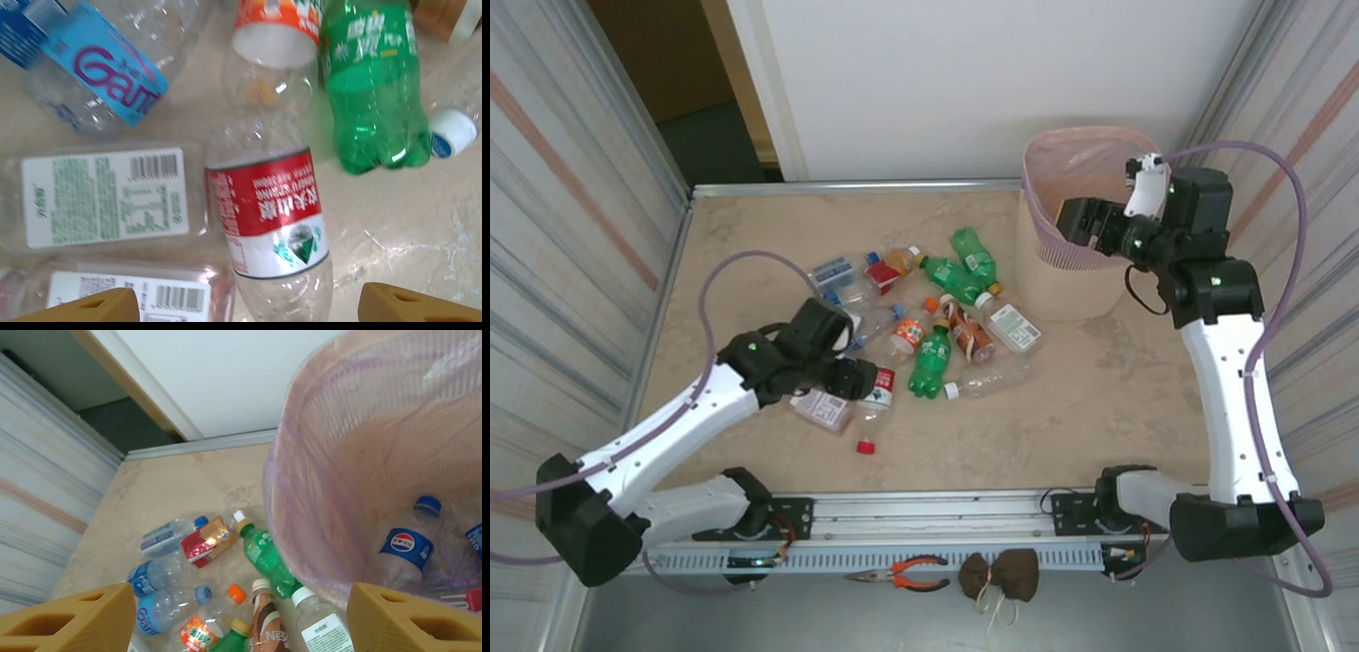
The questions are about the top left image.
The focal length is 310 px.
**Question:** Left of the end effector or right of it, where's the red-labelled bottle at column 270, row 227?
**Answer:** right

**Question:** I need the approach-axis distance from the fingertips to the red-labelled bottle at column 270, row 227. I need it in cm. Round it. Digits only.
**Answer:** 7

